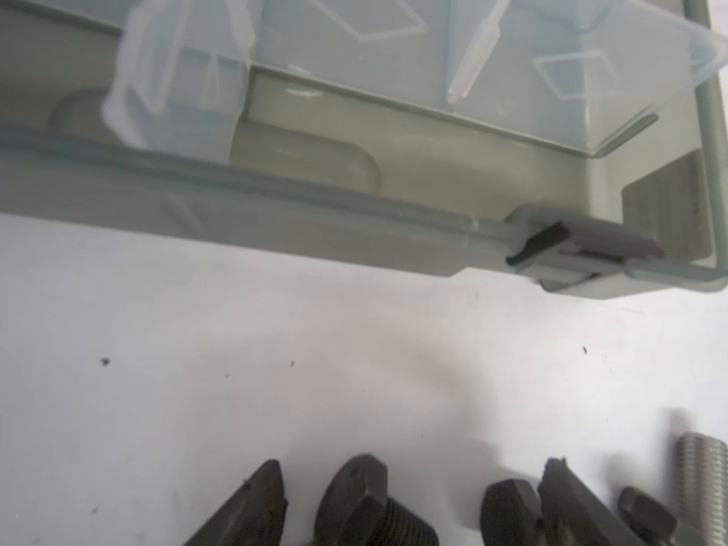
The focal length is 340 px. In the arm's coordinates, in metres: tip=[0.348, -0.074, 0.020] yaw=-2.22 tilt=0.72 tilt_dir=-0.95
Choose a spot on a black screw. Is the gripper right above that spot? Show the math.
Black screw: pixel (379, 521)
Spot straight below the gripper: (398, 469)
Error right in the picture ≈ -0.008 m
Error up in the picture ≈ -0.007 m
Picture right, in the arm's axes = (cos(yaw), sin(yaw)) = (cos(-2.22), sin(-2.22)) = (-0.605, -0.797)
Picture up, in the arm's axes = (-sin(yaw), cos(yaw)) = (0.797, -0.605)
Move = error right × picture right + error up × picture up = -0.008 × (-0.605, -0.797) + (-0.007) × (0.797, -0.605) = (-0.001, 0.011) m
Target = tip + move = (0.348, -0.074) + (-0.001, 0.011) = (0.347, -0.063) m
Length of the move = √((-0.001)² + 0.011²) = 0.011 m
Lined up (within 0.02 m)? 0.011 < 0.02, so yes
